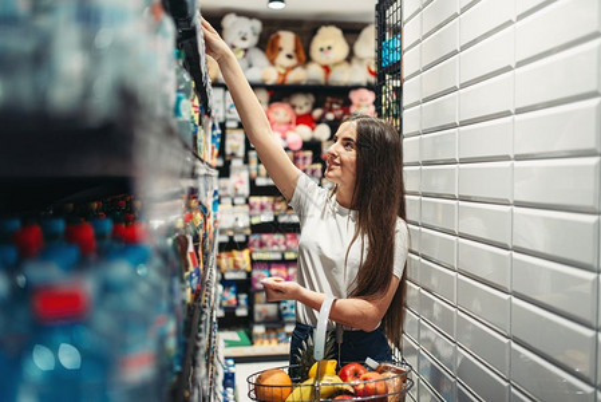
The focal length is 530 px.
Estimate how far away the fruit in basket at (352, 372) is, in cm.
138.0
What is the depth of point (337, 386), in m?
1.296
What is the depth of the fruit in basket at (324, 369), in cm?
140.0
